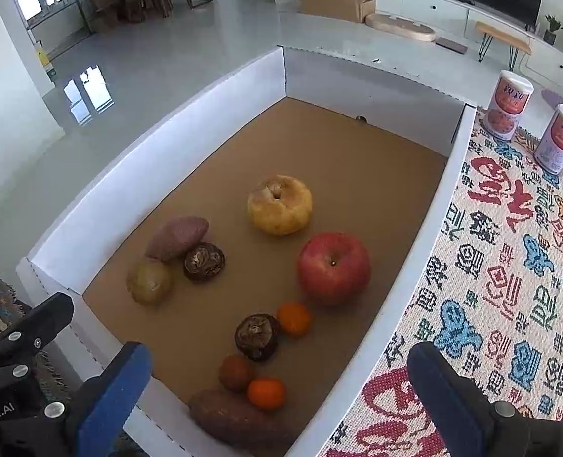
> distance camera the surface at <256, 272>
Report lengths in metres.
Approximately 0.304 metres.
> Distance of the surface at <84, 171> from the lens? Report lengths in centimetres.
Approximately 128.5 centimetres.
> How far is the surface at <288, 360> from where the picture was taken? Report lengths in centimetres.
Approximately 25.0 centimetres.
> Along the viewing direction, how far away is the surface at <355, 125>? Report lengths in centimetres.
Approximately 43.0 centimetres.
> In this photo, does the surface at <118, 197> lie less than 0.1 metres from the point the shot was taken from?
No.
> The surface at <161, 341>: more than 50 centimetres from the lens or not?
No.
